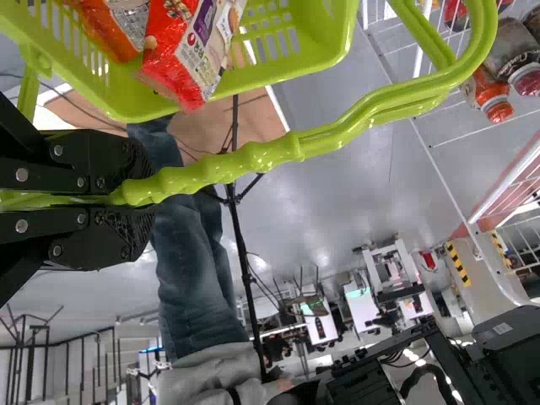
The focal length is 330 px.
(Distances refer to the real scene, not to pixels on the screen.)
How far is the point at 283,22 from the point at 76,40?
0.686 feet

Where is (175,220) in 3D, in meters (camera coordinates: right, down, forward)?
(-0.311, 0.070, 1.092)

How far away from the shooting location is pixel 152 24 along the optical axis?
10.26 inches

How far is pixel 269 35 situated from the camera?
1.225ft

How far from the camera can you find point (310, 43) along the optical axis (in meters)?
0.361

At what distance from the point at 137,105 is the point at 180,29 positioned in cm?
12.4

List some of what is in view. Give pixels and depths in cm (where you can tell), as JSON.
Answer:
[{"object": "red packet", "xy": [190, 51]}, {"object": "orange packet", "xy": [122, 25]}, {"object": "green basket", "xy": [325, 51], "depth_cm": 35.1}]

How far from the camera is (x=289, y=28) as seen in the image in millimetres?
367

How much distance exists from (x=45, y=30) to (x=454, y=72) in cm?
29.5

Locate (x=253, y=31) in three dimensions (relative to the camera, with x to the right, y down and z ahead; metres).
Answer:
(-0.018, -0.188, 0.368)

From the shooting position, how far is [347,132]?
6.98 inches

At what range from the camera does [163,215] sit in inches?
42.94

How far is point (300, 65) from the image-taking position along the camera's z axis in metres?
0.359

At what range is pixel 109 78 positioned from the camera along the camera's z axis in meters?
0.329
